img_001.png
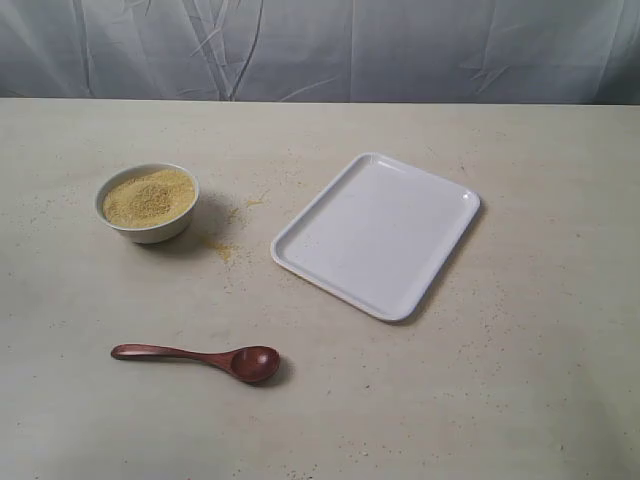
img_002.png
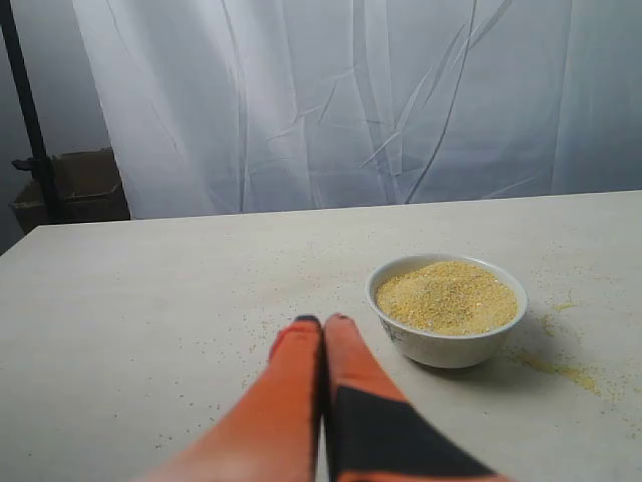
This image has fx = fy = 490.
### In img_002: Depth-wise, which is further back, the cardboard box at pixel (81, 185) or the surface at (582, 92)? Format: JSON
{"estimate": "cardboard box at pixel (81, 185)"}

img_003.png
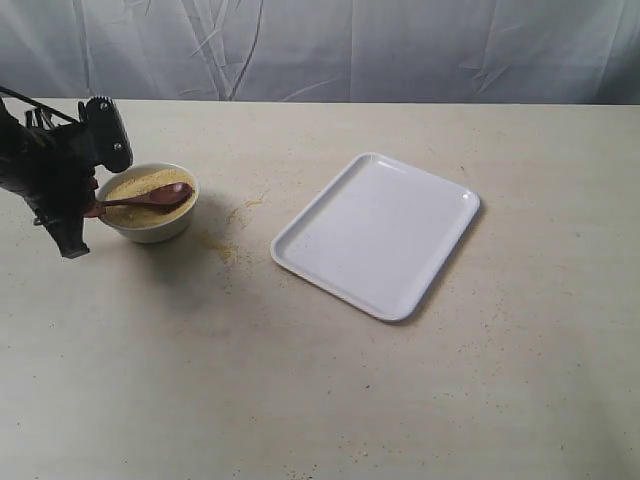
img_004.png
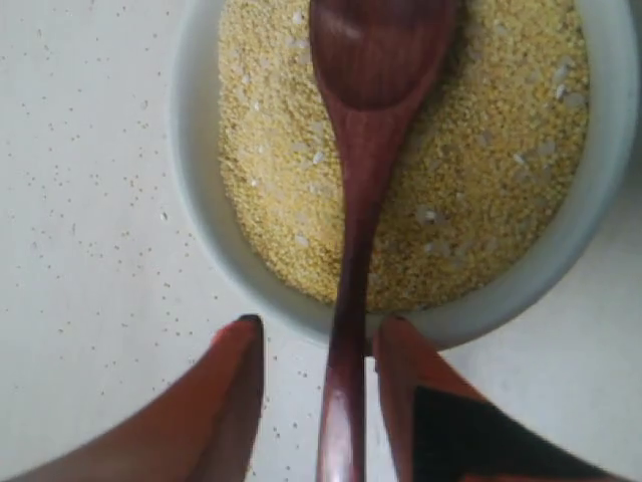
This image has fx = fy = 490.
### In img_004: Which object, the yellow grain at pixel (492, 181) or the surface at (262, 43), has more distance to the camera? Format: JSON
{"estimate": "surface at (262, 43)"}

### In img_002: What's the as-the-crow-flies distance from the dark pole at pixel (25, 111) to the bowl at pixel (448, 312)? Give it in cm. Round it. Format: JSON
{"estimate_cm": 75}

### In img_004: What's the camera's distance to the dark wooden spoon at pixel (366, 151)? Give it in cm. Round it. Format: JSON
{"estimate_cm": 13}

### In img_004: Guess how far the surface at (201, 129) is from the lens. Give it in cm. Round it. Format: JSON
{"estimate_cm": 16}

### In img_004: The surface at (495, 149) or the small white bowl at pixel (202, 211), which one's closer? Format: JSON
{"estimate": "surface at (495, 149)"}

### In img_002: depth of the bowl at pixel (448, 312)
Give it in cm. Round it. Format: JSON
{"estimate_cm": 40}

